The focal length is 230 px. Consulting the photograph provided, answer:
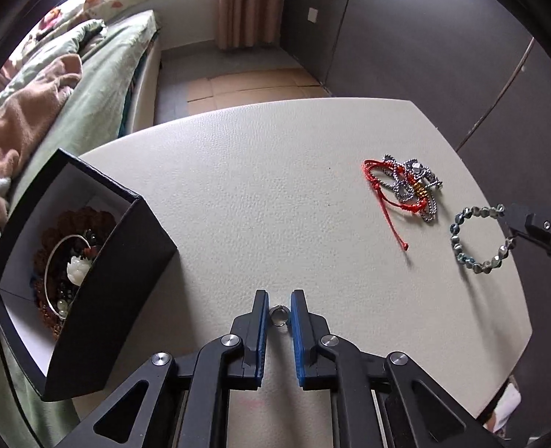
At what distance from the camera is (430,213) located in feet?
0.547

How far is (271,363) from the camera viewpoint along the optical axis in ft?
0.361

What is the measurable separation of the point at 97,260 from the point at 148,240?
3.4cm

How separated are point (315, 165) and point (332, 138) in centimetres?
4.1

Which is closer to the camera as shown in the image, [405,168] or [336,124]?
[405,168]

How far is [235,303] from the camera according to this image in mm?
125

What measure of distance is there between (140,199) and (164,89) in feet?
4.081

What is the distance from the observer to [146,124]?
0.562 metres

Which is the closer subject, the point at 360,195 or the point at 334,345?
the point at 334,345

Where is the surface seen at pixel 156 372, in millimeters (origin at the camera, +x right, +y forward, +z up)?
(-40, 56, -49)

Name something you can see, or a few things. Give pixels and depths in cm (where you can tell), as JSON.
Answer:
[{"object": "brown bead bracelet", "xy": [74, 222]}, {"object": "silver bangle", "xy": [61, 255]}, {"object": "pale table", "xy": [276, 174], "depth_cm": 16.9}]

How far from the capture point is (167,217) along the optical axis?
145mm

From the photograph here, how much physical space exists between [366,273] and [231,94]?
1061mm

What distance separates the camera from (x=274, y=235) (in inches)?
5.76

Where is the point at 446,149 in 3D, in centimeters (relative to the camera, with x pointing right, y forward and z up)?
(21.1, 21.2, 9.7)

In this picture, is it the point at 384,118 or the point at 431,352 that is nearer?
the point at 431,352

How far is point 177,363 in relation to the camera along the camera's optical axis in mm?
66

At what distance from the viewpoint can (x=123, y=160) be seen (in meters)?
0.165
